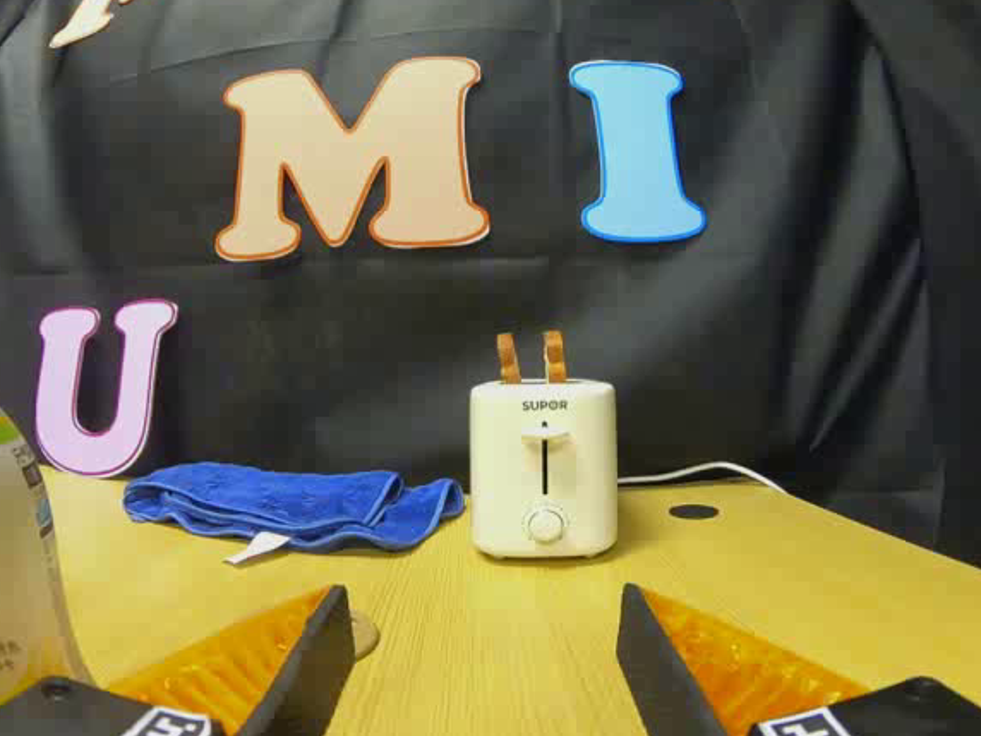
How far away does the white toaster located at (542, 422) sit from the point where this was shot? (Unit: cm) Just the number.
44.7
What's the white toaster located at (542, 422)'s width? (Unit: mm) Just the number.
124
